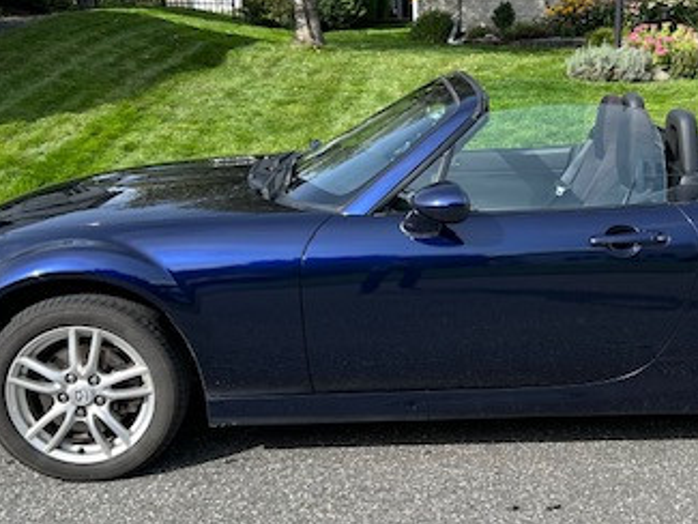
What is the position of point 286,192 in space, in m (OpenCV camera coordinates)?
(-0.24, -0.27, 4.23)

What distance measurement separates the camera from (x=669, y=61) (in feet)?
40.0

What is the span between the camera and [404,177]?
12.8 ft

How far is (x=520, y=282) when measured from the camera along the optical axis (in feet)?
12.3

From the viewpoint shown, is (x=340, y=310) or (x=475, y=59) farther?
(x=475, y=59)

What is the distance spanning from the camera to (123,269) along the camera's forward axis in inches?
151

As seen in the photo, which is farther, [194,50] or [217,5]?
[217,5]

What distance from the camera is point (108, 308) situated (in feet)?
12.6

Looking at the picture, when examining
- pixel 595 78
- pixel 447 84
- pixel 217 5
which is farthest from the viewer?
pixel 217 5

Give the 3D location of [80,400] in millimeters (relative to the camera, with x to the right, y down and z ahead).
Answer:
(-932, 482, 3908)

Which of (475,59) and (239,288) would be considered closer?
(239,288)

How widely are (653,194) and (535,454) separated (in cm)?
106

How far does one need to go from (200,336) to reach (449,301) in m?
0.87

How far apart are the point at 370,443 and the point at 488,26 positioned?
14.9 meters

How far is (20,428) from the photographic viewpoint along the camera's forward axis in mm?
3946

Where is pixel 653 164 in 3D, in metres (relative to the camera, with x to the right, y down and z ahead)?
(1.14, -0.37, 3.99)

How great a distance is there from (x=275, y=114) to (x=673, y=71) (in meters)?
4.61

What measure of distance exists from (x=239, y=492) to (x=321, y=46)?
39.5 feet

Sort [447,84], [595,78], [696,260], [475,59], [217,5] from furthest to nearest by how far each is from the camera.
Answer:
1. [217,5]
2. [475,59]
3. [595,78]
4. [447,84]
5. [696,260]

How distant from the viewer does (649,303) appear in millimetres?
3772

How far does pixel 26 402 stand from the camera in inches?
156

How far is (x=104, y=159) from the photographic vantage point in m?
8.83

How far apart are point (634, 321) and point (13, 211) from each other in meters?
2.46
